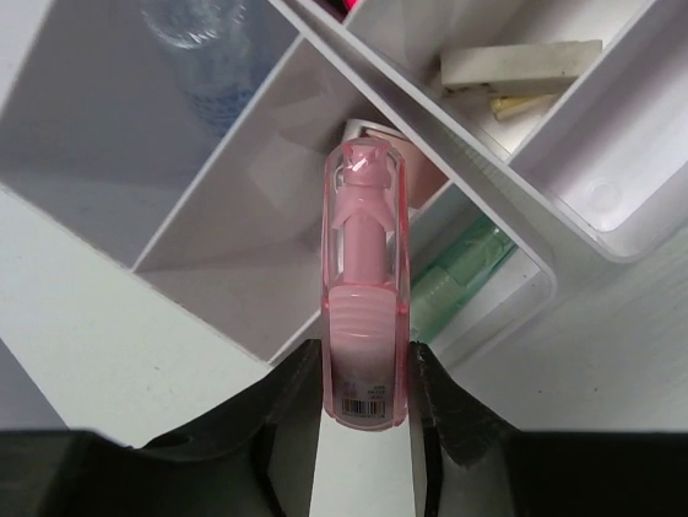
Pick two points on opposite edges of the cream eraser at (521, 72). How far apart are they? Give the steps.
Physical span ≈ 1.8 cm
Endpoints: (520, 46), (523, 95)
Span in the image = √((523 − 520)² + (95 − 46)²) = 49 px
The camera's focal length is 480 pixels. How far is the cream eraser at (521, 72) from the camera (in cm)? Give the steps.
Distance = focal length × physical span ÷ span in the image = 480 × 1.8 ÷ 49 = 17.6 cm
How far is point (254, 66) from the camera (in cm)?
13.8
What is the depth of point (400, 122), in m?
0.130
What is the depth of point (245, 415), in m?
0.088
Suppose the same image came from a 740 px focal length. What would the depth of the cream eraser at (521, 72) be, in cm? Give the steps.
Distance = focal length × physical span ÷ span in the image = 740 × 1.8 ÷ 49 = 27.2 cm
